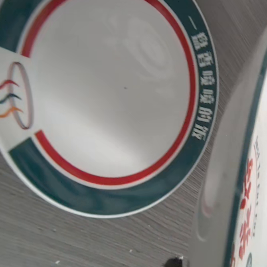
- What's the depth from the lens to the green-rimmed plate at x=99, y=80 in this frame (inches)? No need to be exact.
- approx. 9 inches
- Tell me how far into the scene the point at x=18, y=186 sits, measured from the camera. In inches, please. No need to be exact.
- approx. 8 inches
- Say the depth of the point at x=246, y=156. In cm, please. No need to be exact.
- approx. 7 centimeters
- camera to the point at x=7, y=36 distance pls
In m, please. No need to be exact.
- approx. 0.18 meters
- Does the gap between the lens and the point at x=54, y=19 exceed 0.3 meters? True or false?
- false
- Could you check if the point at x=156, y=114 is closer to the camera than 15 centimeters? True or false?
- false
